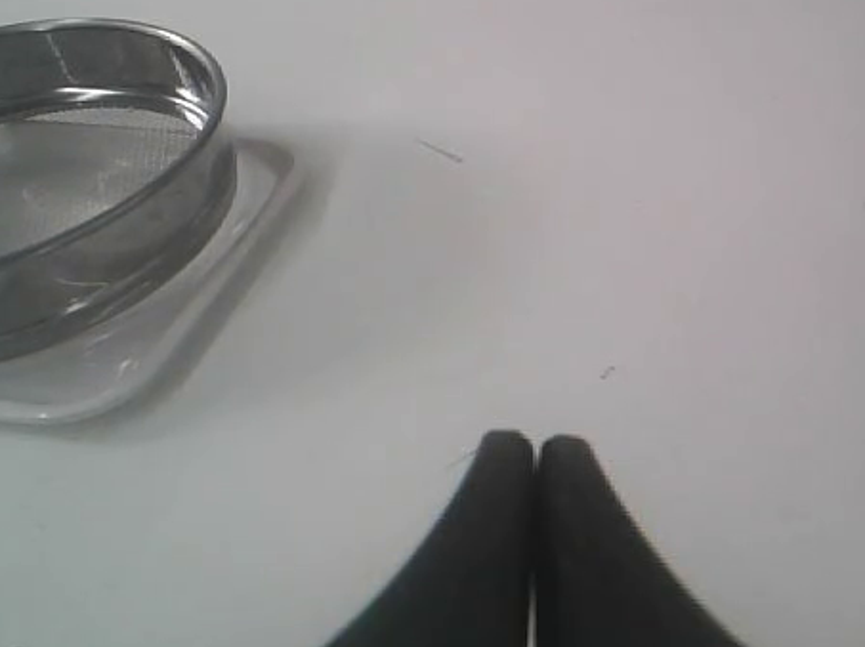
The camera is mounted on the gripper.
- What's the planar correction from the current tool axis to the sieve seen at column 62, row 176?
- left by 228 mm / down by 57 mm
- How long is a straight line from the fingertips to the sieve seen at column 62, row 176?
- approx 422 mm
